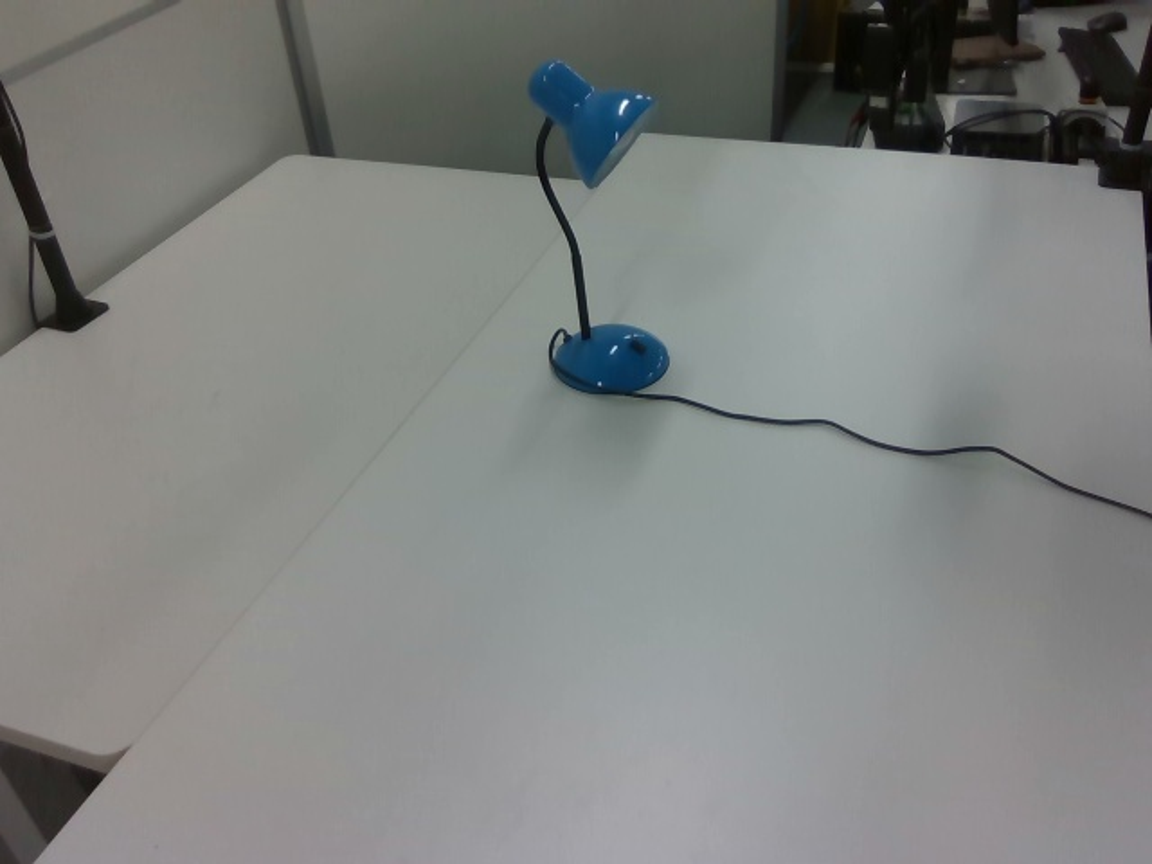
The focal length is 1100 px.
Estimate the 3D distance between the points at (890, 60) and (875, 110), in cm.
5.6
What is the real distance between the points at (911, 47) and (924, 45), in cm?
5.7
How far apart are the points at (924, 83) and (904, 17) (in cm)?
11.4
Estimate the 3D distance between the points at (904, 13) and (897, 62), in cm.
4.3
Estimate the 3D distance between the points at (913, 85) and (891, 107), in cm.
9.4
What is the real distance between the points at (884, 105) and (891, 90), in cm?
1.5
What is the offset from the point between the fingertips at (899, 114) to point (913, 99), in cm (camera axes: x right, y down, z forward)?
2.3, -2.3, 2.8
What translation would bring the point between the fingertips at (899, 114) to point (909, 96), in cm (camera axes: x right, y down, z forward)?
1.9, -2.7, 2.8
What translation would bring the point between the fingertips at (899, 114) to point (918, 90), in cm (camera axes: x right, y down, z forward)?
2.6, -3.0, 2.1
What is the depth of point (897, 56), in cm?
103.9
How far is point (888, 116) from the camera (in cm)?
104.7
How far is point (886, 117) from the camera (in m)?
1.044
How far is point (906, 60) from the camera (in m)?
1.020
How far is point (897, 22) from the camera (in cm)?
100.7
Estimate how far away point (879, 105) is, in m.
1.041
